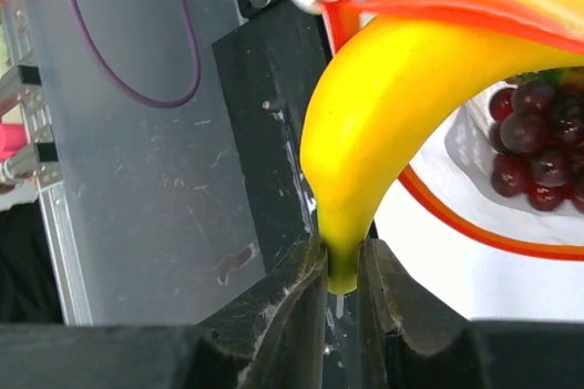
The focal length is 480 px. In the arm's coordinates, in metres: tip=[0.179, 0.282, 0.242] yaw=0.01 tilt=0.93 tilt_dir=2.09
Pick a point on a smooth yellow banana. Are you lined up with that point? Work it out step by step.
Smooth yellow banana: pixel (411, 67)
Going straight down, the gripper lands at: (525, 182)
Error right in the image ≈ 0.029 m (as if seen from straight overhead; perspective puts the point's pixel left of the landing spot)
Error up in the image ≈ 0.051 m
Image right, in the arm's axes = (cos(yaw), sin(yaw)) = (cos(0.01), sin(0.01)) = (1.000, 0.010)
Image up, in the arm's axes = (-sin(yaw), cos(yaw)) = (-0.010, 1.000)
Move = error right × image right + error up × image up = 0.029 × (1.000, 0.010) + 0.051 × (-0.010, 1.000) = (0.028, 0.051) m
Target = tip + move = (0.179, 0.282) + (0.028, 0.051) = (0.207, 0.333) m
Length of the move = √(0.028² + 0.051²) = 0.058 m
Lined up (within 0.02 m)? 0.058 ≥ 0.02, so no
